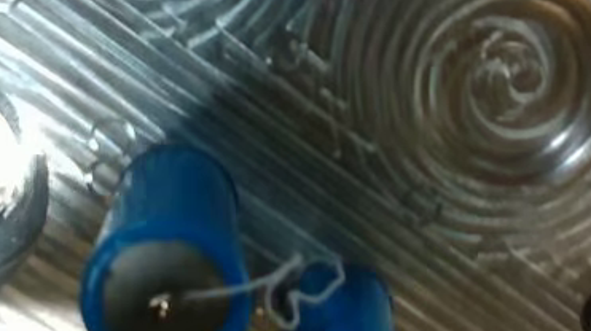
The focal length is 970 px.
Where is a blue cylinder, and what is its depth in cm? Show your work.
Location: (169, 236)
Edge pixels: (90, 260), (242, 260)
Size in the image = 242 - 90 = 152 px
Real size: about 1.6 cm
Depth = focal length * real size / size in the image = 970 * 1.6 / 152 = 10.2 cm
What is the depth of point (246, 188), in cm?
15.1
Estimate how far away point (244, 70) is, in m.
0.147
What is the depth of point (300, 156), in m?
0.151
